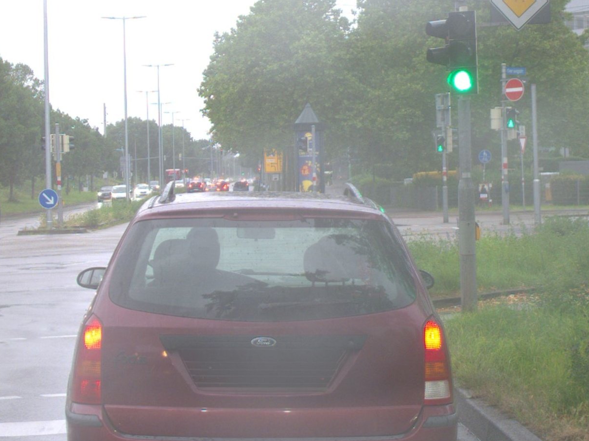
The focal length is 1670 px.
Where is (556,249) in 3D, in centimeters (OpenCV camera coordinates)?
(339, 37, 2169)

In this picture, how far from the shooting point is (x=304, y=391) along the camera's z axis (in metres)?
6.43

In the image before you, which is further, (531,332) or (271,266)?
(531,332)

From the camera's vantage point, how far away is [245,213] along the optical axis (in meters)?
6.53

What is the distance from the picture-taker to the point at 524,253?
2079cm

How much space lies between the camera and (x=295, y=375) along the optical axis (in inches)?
253

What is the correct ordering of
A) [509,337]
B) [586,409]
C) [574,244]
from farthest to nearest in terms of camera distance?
[574,244] > [509,337] > [586,409]

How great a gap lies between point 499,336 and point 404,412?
6.49 metres

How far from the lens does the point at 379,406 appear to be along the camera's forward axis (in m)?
6.47

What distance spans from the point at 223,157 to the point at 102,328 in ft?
2.68

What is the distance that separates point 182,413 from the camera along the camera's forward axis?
641cm

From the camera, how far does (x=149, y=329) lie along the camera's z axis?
6.41m

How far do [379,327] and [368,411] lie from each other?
33 cm

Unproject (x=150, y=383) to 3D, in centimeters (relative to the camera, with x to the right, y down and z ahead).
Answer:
(-56, 63, 642)

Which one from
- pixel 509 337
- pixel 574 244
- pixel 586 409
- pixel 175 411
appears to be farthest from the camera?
pixel 574 244

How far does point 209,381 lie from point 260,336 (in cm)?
26

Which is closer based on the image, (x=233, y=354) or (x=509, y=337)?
(x=233, y=354)

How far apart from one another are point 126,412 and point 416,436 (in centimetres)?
113

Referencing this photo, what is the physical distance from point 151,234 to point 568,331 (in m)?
6.70

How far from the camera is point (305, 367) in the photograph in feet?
21.3

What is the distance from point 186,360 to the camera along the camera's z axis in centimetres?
643

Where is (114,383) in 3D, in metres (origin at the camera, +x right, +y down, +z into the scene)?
(-0.70, 0.63, 6.43)

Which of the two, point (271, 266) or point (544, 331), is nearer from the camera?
point (271, 266)
